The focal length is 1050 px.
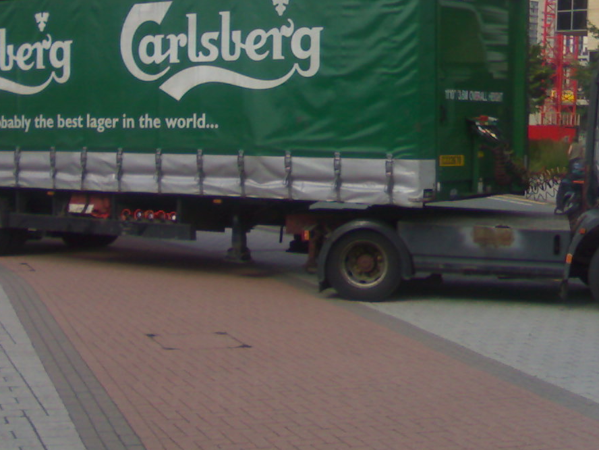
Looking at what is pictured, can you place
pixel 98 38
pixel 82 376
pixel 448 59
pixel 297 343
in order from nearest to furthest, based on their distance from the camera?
pixel 82 376 → pixel 297 343 → pixel 448 59 → pixel 98 38

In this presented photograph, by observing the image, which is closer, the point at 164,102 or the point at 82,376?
the point at 82,376

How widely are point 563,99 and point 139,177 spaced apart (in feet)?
219

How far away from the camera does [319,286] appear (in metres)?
11.7

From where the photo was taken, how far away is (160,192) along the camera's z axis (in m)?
12.7

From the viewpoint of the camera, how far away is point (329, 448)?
6149mm

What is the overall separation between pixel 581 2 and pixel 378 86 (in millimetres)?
61148

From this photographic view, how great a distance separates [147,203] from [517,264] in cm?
490

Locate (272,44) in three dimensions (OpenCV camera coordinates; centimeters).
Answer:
(-30, -203, 1168)

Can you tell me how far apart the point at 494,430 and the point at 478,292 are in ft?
19.9

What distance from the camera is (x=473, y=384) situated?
25.5 ft

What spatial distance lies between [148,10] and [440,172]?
4356mm

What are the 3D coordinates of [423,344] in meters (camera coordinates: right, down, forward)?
(1.09, 1.05, 9.23)

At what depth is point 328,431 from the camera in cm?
650

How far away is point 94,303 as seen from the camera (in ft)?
36.4

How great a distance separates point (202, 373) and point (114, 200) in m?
5.96

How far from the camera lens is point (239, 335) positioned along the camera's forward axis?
31.1 ft

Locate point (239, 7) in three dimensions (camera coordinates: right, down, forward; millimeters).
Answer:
(-695, -2502, 11935)

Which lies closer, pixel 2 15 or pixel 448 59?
pixel 448 59

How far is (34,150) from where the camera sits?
1408cm

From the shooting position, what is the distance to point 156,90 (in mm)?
12740

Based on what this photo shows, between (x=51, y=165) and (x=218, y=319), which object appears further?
(x=51, y=165)

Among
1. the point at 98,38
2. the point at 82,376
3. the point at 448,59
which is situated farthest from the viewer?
the point at 98,38
